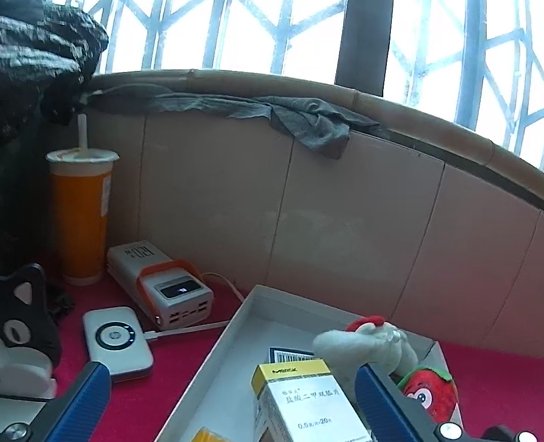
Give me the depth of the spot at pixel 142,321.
roughly 31.3 cm
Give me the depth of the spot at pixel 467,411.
roughly 27.7 cm
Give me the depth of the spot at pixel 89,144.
roughly 39.6 cm
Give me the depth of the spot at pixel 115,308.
roughly 30.3 cm
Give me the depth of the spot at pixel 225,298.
roughly 39.9 cm
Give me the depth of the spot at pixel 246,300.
roughly 34.2 cm
